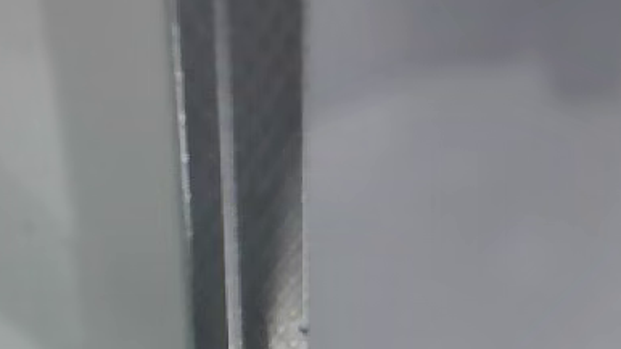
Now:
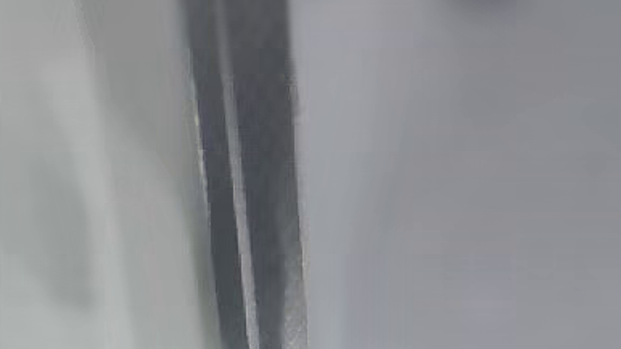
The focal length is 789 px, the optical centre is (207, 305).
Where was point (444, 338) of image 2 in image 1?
[473, 300]
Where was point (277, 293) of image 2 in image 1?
[267, 233]
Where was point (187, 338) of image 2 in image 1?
[147, 286]
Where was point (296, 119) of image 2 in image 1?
out of view
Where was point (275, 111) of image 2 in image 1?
out of view
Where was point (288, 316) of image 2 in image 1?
[280, 263]
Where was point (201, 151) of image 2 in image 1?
[177, 34]
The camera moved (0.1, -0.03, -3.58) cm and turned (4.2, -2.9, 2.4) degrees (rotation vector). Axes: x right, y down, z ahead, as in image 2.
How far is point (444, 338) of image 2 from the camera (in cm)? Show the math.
In image 1: (473, 300)
Lens distortion: small
Without the rotation = (473, 300) rotated by (-4.2, 2.9, -2.4) degrees = (520, 346)
Parallax in x = 520 − 444 = 76 px
Pixels from centre = 520 − 207 = 313 px
Depth = (focal length × move right − pixels from centre × move ahead) ÷ parallax = (789 × 0.1 − 313 × (-3.58)) ÷ 76 = (78.9 − (-1120.54)) ÷ 76 = 1199.44 ÷ 76 = 15.8 cm
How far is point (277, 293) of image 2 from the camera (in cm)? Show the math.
In image 1: (267, 233)
Lens distortion: small
Without the rotation = (267, 233) rotated by (-4.2, 2.9, -2.4) degrees = (305, 288)
Parallax in x = 305 − 277 = 28 px
Pixels from centre = 305 − 207 = 98 px
Depth = (focal length × move right − pixels from centre × move ahead) ÷ parallax = (789 × 0.1 − 98 × (-3.58)) ÷ 28 = (78.9 − (-350.84)) ÷ 28 = 429.74 ÷ 28 = 15.3 cm
